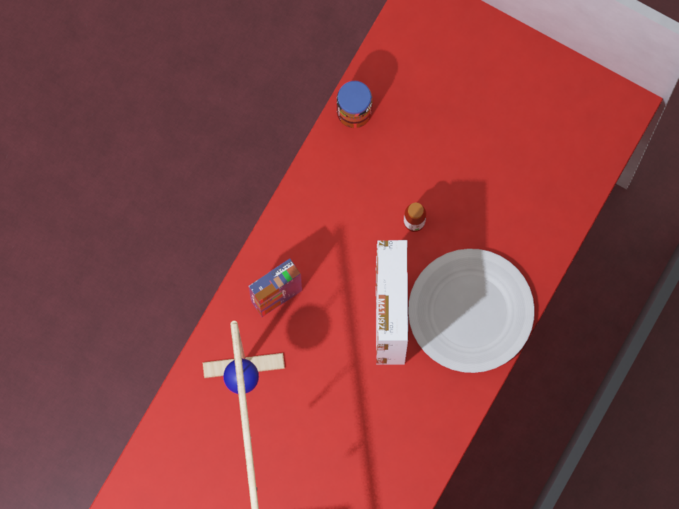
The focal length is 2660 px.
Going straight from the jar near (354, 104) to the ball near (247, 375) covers 0.66 m.
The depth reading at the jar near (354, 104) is 5.26 m.
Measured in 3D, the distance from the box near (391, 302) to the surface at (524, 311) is 0.38 m.
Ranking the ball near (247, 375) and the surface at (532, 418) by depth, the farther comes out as the surface at (532, 418).
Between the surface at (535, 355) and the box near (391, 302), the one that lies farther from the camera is the surface at (535, 355).
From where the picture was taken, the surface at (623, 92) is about 5.39 m away.
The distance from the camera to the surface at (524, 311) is 5.29 m.
